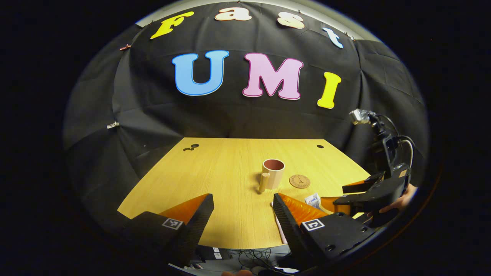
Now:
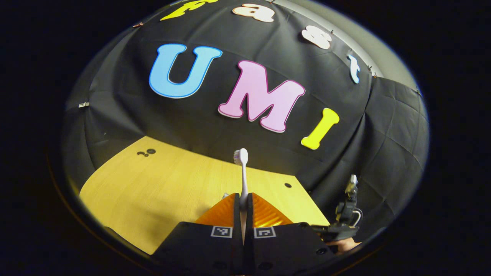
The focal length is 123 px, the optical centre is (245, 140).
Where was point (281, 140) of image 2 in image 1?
[300, 106]
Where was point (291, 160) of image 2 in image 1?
[315, 123]
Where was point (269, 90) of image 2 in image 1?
[276, 70]
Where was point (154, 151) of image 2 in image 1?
[197, 145]
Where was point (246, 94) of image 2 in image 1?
[260, 77]
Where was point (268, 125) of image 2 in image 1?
[285, 96]
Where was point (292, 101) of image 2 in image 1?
[297, 73]
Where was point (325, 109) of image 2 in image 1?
[325, 73]
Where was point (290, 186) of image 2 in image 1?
[322, 147]
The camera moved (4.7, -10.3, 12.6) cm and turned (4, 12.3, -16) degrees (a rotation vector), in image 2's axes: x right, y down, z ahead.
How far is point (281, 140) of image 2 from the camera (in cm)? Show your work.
Match in image 1: (300, 106)
Lens distortion: too large to triangulate
Depth by eye ≈ 64.7 cm
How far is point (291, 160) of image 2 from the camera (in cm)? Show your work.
Match in image 1: (315, 123)
Lens distortion: too large to triangulate
Depth by eye ≈ 73.0 cm
